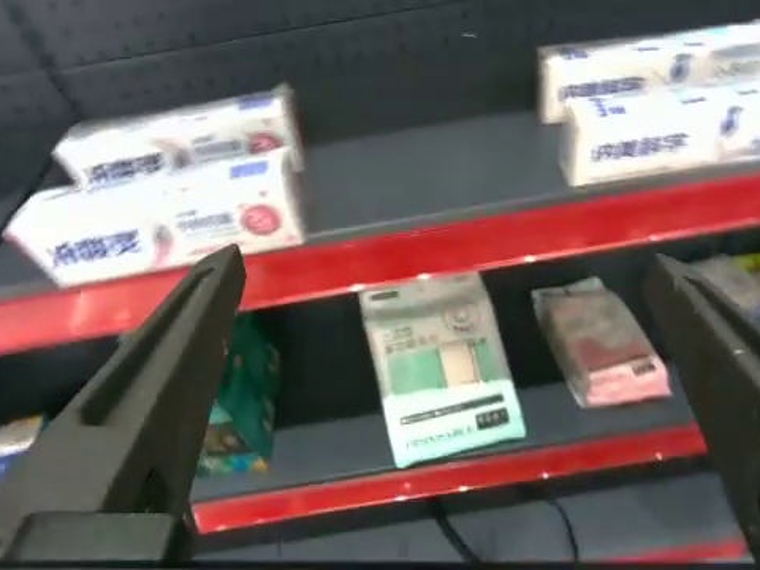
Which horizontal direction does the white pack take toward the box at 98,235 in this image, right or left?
left
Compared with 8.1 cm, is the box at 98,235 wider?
no
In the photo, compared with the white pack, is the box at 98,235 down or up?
down
